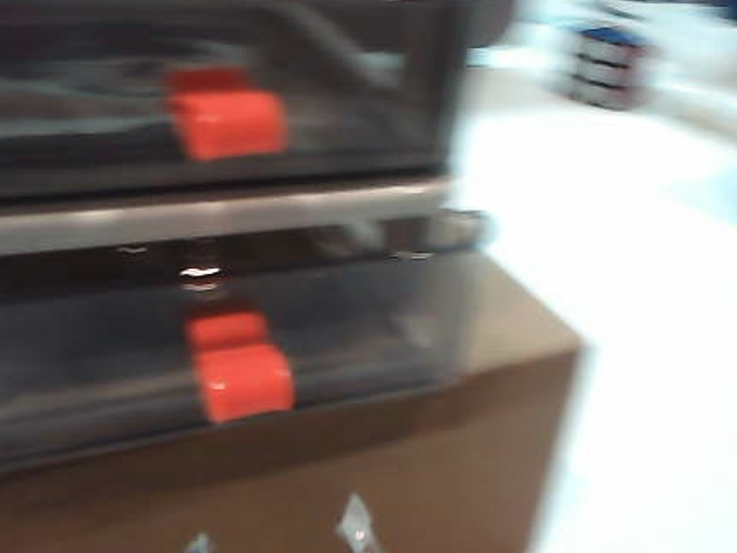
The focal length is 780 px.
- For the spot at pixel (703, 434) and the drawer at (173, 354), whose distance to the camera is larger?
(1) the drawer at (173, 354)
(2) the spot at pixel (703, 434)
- 2
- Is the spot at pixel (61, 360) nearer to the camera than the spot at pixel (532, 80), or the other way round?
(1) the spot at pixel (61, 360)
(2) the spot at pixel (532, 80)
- 1
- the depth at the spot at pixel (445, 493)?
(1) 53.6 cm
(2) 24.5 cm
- 2
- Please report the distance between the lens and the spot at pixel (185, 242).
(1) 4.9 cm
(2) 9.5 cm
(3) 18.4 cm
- 3
